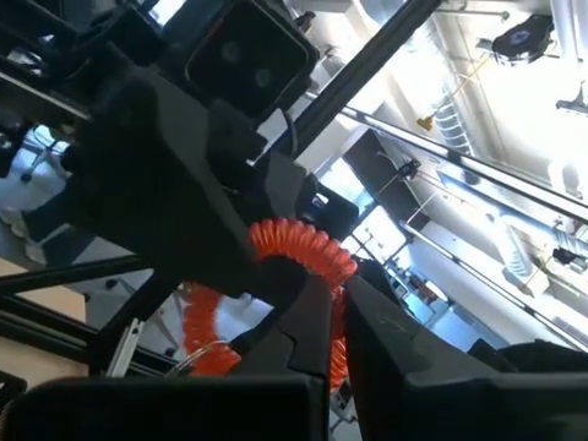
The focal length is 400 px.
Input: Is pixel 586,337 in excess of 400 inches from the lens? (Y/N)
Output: N
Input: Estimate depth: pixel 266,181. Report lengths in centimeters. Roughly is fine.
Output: Somewhere near 17 centimeters.
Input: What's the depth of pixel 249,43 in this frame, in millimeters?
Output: Its depth is about 174 millimeters.
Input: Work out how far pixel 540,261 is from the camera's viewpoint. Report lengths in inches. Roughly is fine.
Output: That's 165 inches.
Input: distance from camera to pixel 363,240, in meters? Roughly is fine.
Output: It's roughly 4.74 meters from the lens.
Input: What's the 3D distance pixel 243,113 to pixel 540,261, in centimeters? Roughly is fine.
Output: I get 485 centimeters.
